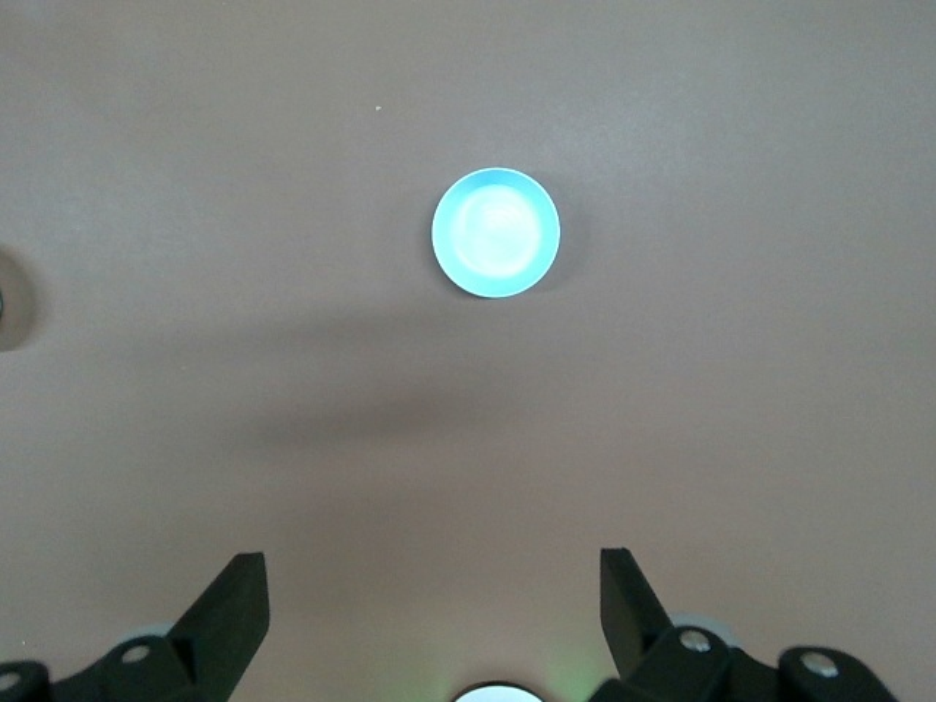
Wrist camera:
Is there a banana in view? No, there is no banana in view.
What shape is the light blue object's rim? Its rim is round.
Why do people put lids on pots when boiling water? A lid traps heat so the water boils faster.
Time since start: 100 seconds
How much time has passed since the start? 100 seconds
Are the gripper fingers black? Yes, the gripper fingers are black.
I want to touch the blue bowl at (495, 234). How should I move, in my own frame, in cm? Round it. 4 to the right, 13 up and 42 forward
